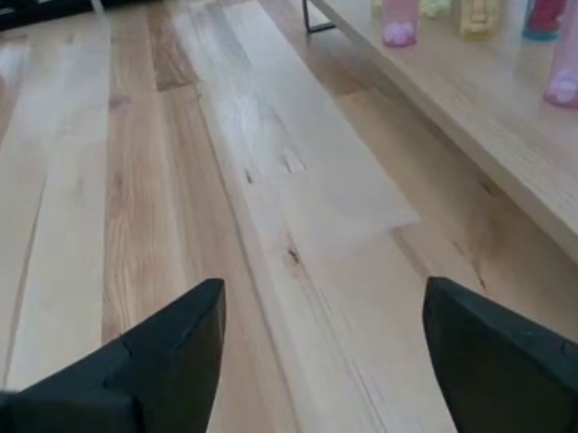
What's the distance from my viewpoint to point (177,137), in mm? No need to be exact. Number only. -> 360
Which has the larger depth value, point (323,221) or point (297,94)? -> point (297,94)
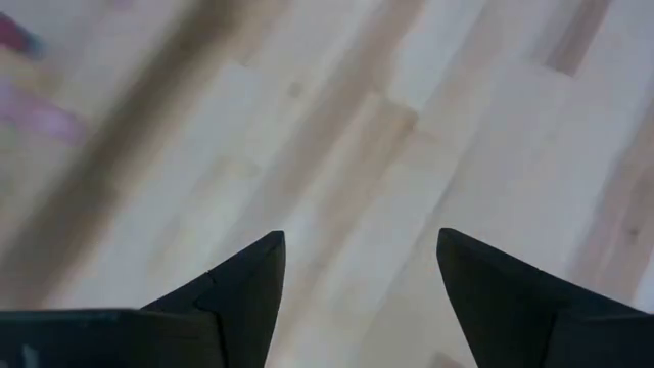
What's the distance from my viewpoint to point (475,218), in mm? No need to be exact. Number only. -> 234
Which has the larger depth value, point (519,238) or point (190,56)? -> point (190,56)
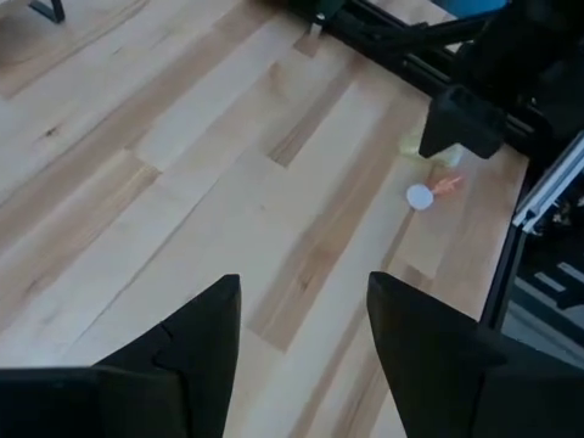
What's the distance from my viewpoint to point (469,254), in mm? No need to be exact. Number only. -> 407
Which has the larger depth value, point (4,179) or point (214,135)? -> point (214,135)
